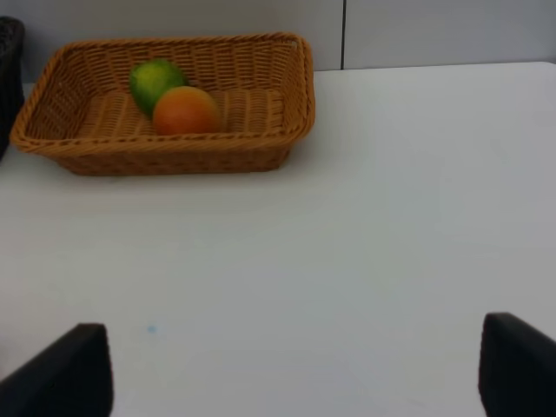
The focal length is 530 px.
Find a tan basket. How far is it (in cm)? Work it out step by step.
Location: (175, 160)
Endpoints: (21, 112), (315, 100)
Span in pixels = √((315 - 21)² + (112 - 100)²) = 294 px
True span ≈ 29.4 cm
Distance = focal length × true span / span in pixels = 530 × 29.4 / 294 = 53.0 cm
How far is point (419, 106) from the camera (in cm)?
61.4
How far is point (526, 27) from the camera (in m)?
0.632
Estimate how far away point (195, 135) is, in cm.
49.7
